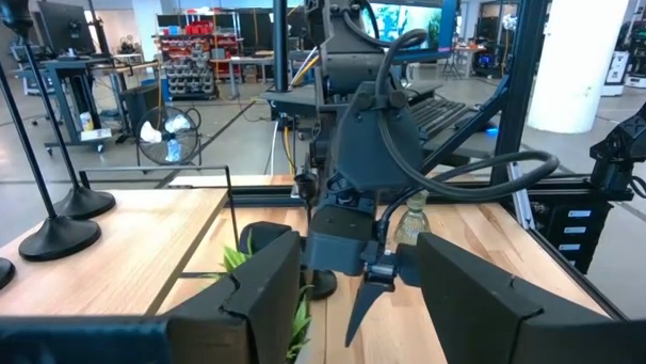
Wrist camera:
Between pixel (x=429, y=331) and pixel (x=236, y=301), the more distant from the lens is pixel (x=429, y=331).
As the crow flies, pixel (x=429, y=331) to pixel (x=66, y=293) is 0.371 metres.
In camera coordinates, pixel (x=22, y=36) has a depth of 0.343 metres.
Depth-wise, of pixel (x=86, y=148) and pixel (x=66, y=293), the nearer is pixel (x=66, y=293).
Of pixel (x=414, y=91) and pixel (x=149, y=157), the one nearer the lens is pixel (x=414, y=91).
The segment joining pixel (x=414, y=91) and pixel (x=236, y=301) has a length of 1.277 metres.
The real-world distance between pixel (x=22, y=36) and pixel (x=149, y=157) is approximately 3.163 metres.
